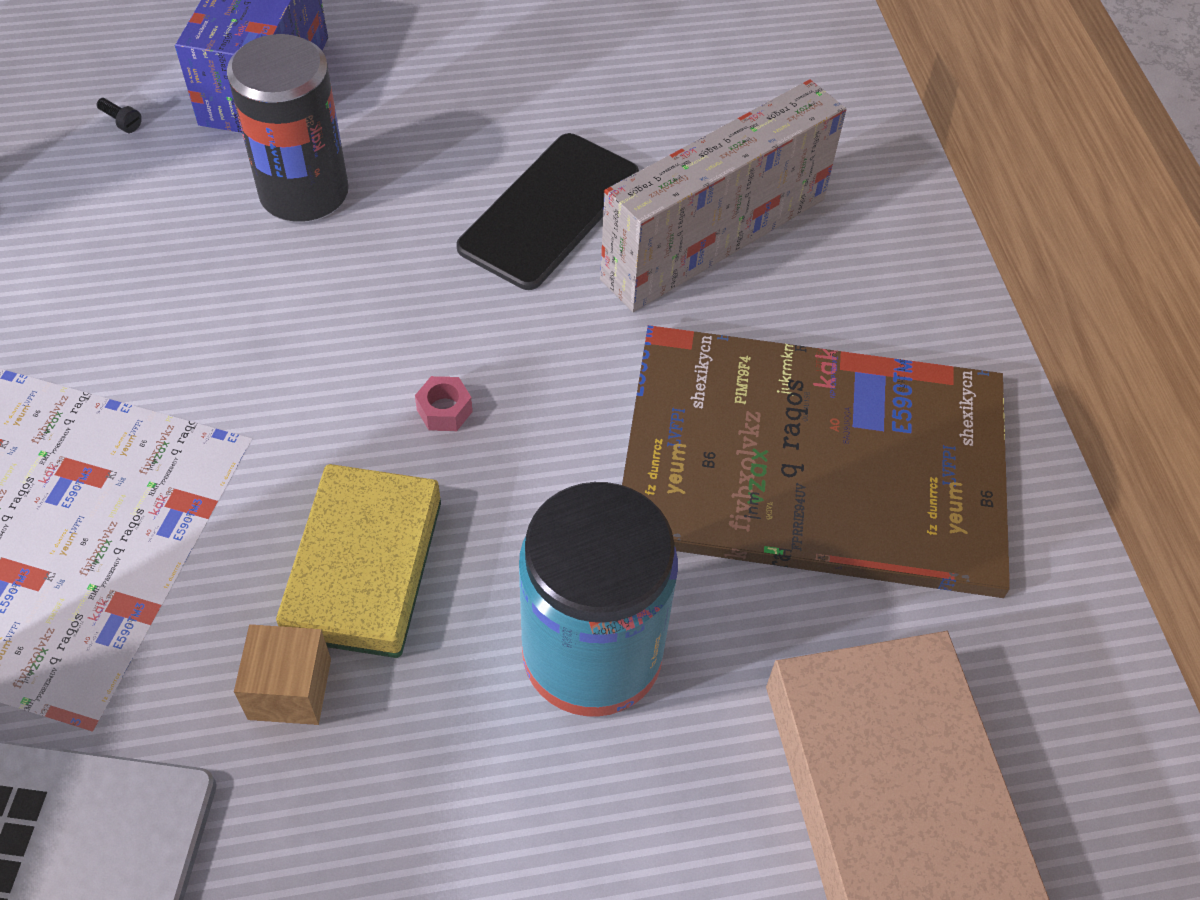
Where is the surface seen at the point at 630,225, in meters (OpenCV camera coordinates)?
(0.020, -0.147, 0.858)

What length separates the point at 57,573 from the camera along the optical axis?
0.794m

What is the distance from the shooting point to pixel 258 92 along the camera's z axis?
857 mm

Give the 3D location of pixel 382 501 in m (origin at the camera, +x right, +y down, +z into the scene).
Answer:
(-0.133, 0.031, 0.800)

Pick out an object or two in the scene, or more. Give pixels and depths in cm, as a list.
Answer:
- book (824,460): 84.3 cm
- jar (596,597): 64.8 cm

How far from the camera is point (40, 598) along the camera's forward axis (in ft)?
2.573

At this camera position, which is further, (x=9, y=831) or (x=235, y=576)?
(x=235, y=576)

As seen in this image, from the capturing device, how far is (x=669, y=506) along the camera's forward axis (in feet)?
2.691

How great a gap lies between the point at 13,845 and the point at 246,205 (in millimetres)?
479

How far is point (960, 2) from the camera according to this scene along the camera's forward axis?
37.79 inches

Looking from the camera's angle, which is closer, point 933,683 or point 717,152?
point 933,683

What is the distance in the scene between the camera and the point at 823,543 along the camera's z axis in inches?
31.86

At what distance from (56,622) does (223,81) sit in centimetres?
42.2

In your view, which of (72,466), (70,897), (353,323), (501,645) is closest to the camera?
(70,897)

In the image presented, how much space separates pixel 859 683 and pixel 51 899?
0.443 meters

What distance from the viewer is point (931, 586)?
80.7cm

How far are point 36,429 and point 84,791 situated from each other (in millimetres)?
259

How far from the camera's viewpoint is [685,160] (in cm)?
87.8
